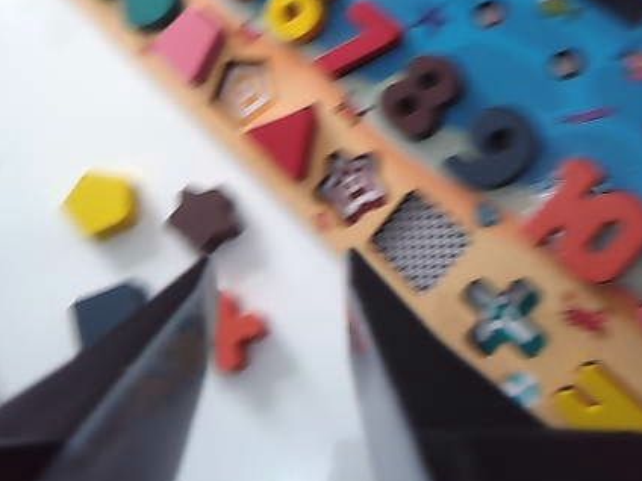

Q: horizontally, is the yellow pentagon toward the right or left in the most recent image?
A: left
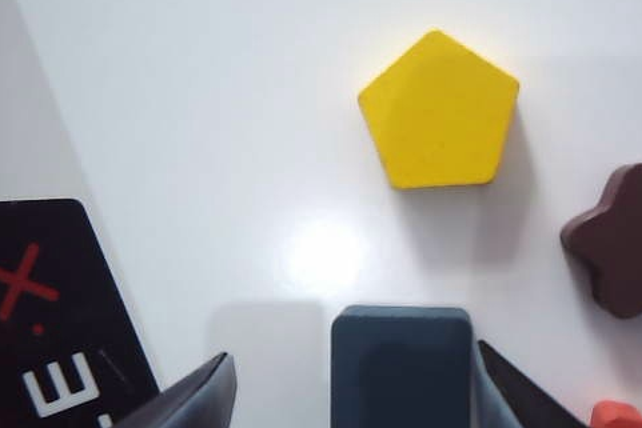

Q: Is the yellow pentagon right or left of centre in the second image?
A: right
